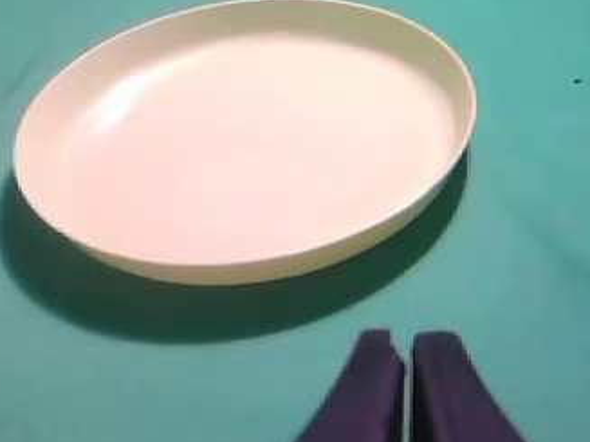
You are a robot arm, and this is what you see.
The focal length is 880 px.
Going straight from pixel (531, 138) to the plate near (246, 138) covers 123 mm.
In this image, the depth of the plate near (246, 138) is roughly 389 mm.
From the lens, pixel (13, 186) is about 383 mm away.
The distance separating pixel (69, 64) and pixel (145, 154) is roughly 93 mm.
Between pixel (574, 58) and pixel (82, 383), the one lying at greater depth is pixel (574, 58).
